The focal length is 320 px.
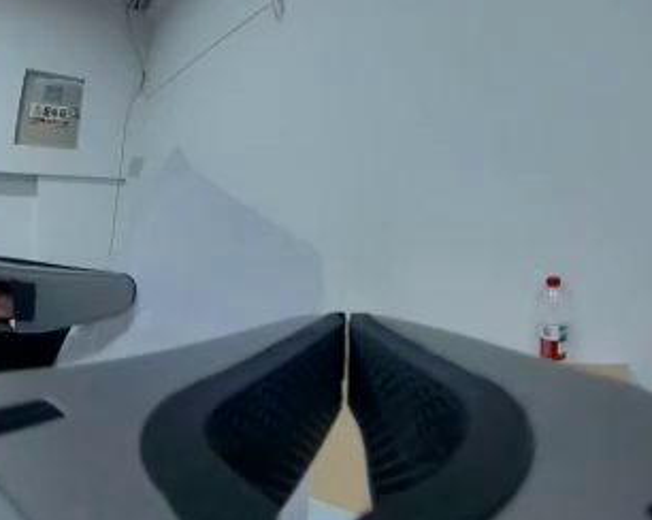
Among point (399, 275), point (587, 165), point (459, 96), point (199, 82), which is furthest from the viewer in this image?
point (199, 82)

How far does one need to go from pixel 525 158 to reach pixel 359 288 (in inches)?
24.90

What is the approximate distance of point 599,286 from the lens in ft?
2.03

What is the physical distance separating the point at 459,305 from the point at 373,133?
563mm

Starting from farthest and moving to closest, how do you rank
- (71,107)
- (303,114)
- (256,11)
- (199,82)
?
(71,107)
(199,82)
(256,11)
(303,114)

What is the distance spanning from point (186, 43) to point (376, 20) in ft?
4.78

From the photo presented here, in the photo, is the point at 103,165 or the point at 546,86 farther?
the point at 103,165

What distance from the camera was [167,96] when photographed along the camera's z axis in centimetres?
184.2

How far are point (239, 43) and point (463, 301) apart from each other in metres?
1.47

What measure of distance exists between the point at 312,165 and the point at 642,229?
990mm

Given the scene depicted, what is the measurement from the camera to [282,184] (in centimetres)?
121.4

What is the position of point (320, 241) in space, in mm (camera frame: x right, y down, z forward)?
(-19, -61, 1135)

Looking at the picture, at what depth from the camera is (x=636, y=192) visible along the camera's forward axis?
524 mm

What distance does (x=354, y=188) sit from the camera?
3.291ft

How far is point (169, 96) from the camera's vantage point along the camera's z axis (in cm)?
182.0

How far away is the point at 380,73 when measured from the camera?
86.4 centimetres

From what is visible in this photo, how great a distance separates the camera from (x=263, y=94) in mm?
1221

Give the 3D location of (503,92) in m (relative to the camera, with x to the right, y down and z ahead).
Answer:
(0.453, -0.397, 0.656)

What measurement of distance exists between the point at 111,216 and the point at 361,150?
212.6 cm

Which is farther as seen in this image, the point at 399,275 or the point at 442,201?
the point at 399,275

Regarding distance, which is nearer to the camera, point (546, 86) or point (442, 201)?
point (546, 86)

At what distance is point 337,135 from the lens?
39.81 inches

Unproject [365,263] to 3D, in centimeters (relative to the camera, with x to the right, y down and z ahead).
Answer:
(12.3, 1.2, 102.8)
